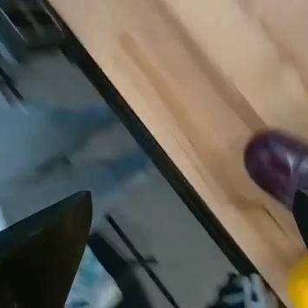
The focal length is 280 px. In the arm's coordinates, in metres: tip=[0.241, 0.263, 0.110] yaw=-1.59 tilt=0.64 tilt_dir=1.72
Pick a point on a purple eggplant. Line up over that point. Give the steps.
Purple eggplant: pixel (304, 175)
Spot straight below the gripper: (285, 122)
Offset right in the picture ~ 0.021 m
Offset up in the picture ~ -0.024 m
Picture right, in the arm's axes = (cos(yaw), sin(yaw)) = (cos(-1.59), sin(-1.59)) = (-0.019, -1.000)
Picture up, in the arm's axes = (-sin(yaw), cos(yaw)) = (1.000, -0.019)
Move = offset right * picture right + offset up * picture up = 0.021 * (-0.019, -1.000) + (-0.024) * (1.000, -0.019) = (-0.024, -0.021) m
Target = tip + move = (0.241, 0.263) + (-0.024, -0.021) = (0.217, 0.242) m
Length of the move = sqrt((-0.024)**2 + (-0.021)**2) = 0.032 m
Lined up before moving (within 0.02 m)? 0.032 >= 0.02, so no
